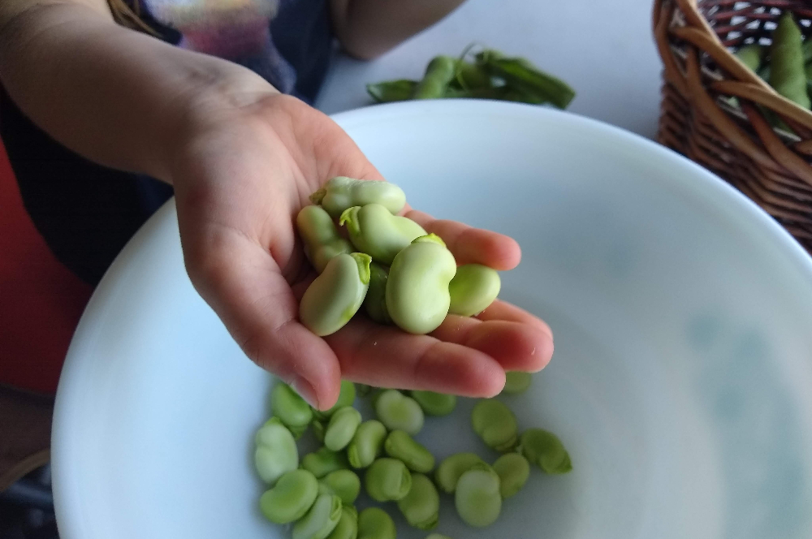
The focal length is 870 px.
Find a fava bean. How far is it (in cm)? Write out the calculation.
Location: (421, 285)
Edge pixels: (410, 332), (431, 234)
Size in pixels = √((431 - 410)² + (332 - 234)²) = 100 px
Physical size ≈ 2.6 cm
Distance from the camera = focal length × physical size / size in pixels = 870 × 2.6 / 100 = 22.6 cm
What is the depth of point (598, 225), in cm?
32.3
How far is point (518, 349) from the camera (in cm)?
22.0
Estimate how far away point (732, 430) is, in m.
0.275
